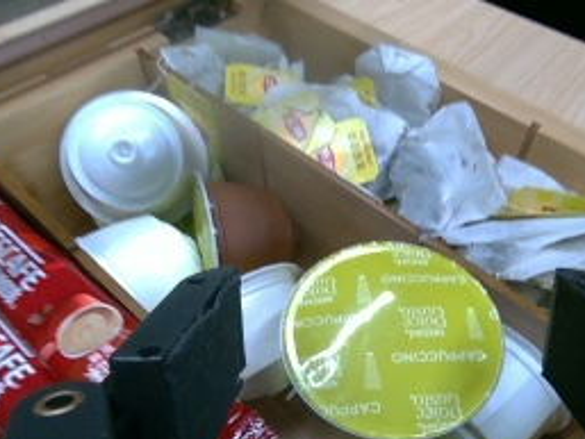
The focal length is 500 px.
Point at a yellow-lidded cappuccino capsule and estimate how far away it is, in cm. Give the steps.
Pixel: (392, 340)
Edges: (283, 342), (504, 342)
Apparent size = 504 - 283 = 221 px
True size ≈ 5.2 cm
Distance from the camera = focal length × true size / apparent size = 500 × 5.2 / 221 = 11.8 cm
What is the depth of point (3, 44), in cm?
15.7
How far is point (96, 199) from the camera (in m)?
0.167
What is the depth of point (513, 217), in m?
0.155
